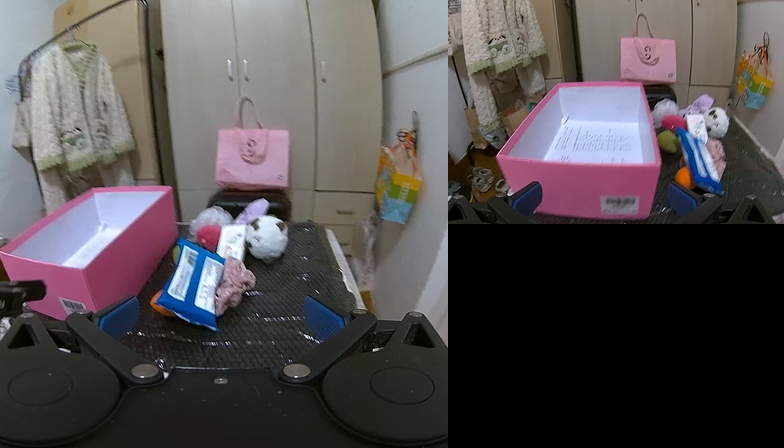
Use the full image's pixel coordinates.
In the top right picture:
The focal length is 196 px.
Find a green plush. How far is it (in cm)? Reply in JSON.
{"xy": [669, 141], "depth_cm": 38.1}
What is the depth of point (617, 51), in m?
1.096
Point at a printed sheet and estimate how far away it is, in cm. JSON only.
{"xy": [595, 143], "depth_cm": 43.0}
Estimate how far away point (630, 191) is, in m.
0.229
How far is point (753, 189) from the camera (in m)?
0.277
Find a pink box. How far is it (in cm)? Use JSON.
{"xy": [579, 185], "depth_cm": 23.2}
